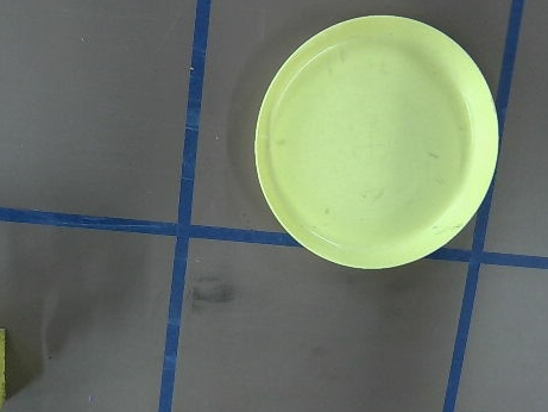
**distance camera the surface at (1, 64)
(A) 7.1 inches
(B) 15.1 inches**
(B)

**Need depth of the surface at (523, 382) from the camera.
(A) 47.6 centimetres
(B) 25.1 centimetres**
(A)

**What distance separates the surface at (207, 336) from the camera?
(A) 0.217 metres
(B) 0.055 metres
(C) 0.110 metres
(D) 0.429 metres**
(D)

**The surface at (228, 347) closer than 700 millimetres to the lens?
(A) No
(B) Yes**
(B)

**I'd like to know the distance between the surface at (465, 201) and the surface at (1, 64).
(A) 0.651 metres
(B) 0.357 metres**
(B)

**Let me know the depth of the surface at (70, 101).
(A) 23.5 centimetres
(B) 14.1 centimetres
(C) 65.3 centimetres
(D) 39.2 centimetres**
(D)

